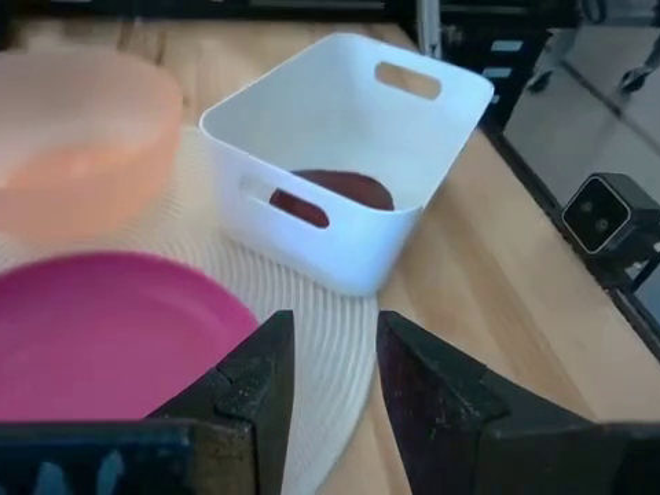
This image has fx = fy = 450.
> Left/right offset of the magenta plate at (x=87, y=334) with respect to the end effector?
Roughly 12.5 cm to the left for the magenta plate at (x=87, y=334).
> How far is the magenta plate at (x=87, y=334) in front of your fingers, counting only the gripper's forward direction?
11.6 cm more.
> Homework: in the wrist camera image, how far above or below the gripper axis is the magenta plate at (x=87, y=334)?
You need 7.0 cm down.
